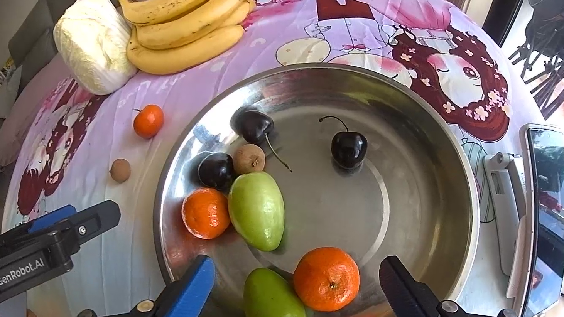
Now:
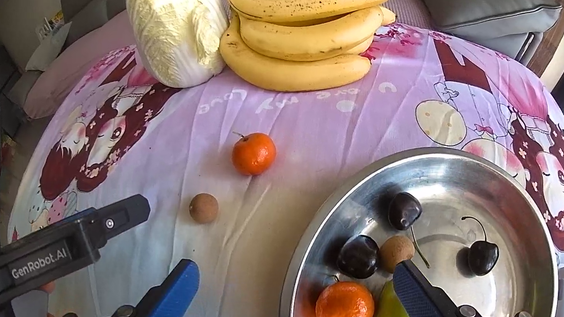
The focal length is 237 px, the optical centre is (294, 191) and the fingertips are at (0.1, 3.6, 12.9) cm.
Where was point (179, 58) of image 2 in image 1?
[98, 70]
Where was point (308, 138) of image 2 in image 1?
[188, 99]
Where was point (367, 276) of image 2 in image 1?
[222, 184]
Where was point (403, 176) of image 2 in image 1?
[250, 99]
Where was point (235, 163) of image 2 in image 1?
[137, 132]
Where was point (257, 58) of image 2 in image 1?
[154, 53]
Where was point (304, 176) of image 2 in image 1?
[183, 126]
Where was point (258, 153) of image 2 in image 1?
[148, 119]
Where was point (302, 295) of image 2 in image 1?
[171, 210]
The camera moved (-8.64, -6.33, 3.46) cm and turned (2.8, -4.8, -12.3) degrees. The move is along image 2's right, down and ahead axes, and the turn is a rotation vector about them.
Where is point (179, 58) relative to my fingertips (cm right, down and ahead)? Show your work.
In image 1: (98, 70)
Lens distortion: too large to triangulate
Depth ≈ 20.0 cm
Right of the camera ≈ -12.3 cm
Down from the camera ≈ -14.1 cm
Offset = (right, down, depth) - fingertips = (-12.3, -14.1, 20.0) - (0.1, 3.6, 12.9) = (-12.4, -17.7, 7.1) cm
Between the fingers? no
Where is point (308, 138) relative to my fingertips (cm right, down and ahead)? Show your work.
In image 1: (188, 99)
Lens distortion: too large to triangulate
Depth ≈ 20.6 cm
Right of the camera = (x - centre x) × depth / focal length = (308 - 294) × 20.6 / 237 = 1.2 cm
Down from the camera = (y - centre y) × depth / focal length = (138 - 191) × 20.6 / 237 = -4.6 cm
Offset = (right, down, depth) - fingertips = (1.2, -4.6, 20.6) - (0.1, 3.6, 12.9) = (1.1, -8.2, 7.7) cm
Between the fingers? no
